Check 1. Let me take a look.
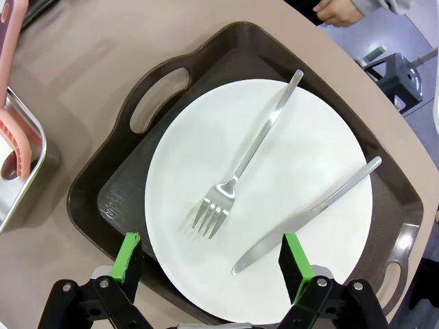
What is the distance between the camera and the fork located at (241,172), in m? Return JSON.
{"value_m": 0.24}
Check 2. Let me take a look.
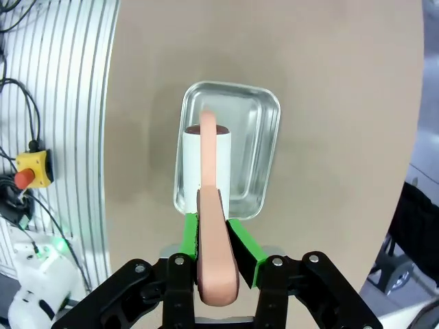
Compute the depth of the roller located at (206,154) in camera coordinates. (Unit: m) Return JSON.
{"value_m": 0.18}
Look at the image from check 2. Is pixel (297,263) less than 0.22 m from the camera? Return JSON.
{"value": true}
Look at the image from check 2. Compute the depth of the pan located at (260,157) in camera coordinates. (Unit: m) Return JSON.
{"value_m": 0.34}
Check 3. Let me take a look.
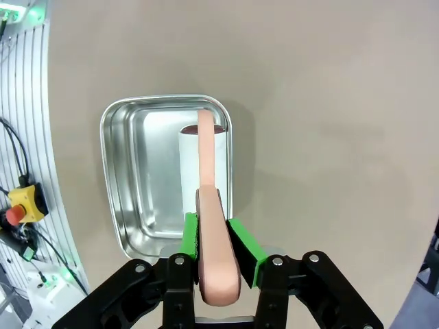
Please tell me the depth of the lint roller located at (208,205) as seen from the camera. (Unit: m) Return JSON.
{"value_m": 0.15}
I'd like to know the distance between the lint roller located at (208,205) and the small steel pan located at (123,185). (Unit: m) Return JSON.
{"value_m": 0.16}
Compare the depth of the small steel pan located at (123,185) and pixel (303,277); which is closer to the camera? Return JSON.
{"value": "pixel (303,277)"}
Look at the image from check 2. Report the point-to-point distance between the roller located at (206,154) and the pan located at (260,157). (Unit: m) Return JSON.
{"value_m": 0.17}
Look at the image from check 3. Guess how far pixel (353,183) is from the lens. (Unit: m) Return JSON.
{"value_m": 0.29}
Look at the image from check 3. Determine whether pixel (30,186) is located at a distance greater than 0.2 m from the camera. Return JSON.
{"value": true}
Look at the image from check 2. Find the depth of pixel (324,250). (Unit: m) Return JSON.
{"value_m": 0.46}
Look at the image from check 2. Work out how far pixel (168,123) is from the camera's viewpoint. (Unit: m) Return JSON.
{"value_m": 0.36}
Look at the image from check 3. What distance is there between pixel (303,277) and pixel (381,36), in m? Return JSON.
{"value_m": 0.30}
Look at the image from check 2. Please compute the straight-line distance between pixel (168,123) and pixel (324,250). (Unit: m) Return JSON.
{"value_m": 0.39}
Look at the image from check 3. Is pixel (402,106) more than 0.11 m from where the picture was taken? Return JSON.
{"value": true}
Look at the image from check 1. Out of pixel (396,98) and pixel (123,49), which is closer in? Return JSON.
{"value": "pixel (123,49)"}
